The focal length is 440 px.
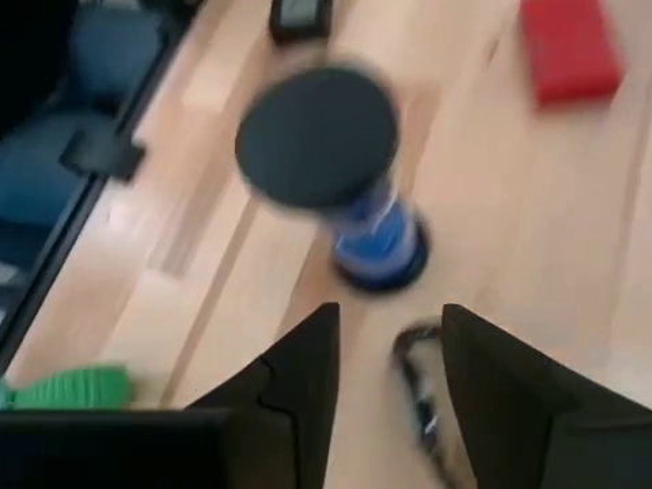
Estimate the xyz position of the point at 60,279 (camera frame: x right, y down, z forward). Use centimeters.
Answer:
(-15.1, 2.0, 25.9)

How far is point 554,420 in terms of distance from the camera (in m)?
0.056

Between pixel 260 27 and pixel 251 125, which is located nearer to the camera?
pixel 251 125

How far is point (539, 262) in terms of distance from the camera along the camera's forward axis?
7.24 inches

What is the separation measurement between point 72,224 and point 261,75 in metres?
0.143

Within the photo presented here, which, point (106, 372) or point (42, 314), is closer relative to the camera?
point (106, 372)

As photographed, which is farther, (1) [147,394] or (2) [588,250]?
(1) [147,394]

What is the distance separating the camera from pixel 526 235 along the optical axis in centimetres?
18.9

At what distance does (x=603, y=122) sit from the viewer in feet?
0.642

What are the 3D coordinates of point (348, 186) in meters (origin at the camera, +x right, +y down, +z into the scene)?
(0.006, -0.014, 0.109)

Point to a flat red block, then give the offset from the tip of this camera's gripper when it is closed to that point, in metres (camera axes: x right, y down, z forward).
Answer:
[571, 55], offset (0.095, -0.106, 0.086)

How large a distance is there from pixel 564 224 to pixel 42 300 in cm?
27.5

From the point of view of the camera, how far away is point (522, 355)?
0.246ft

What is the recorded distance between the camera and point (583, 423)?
0.052m

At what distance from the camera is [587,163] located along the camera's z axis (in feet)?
0.629

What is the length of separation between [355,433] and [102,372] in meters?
0.117

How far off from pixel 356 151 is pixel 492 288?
0.352 ft

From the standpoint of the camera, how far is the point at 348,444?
0.182m

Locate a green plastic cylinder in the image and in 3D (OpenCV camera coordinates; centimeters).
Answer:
(57, 387), at (-11.5, 6.2, 19.6)
